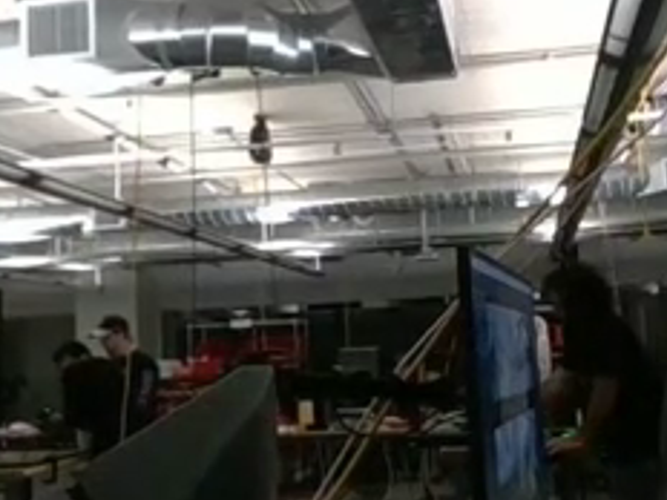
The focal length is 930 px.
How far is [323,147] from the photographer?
556.2 cm

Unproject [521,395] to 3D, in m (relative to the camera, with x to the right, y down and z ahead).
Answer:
(0.281, 0.216, 1.372)

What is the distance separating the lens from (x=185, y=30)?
3620 mm

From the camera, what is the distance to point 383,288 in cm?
556.5

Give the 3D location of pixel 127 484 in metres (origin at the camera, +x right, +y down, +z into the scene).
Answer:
(-0.016, 0.019, 0.075)

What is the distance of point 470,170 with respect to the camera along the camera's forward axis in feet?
18.564

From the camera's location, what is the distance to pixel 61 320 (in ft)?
17.914

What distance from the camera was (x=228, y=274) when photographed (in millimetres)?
5578

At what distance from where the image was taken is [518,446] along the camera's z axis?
1341 mm

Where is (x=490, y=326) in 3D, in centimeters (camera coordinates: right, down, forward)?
(21.0, 10.1, 123.0)

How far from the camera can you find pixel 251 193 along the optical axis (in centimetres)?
560.5

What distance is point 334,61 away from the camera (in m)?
3.765
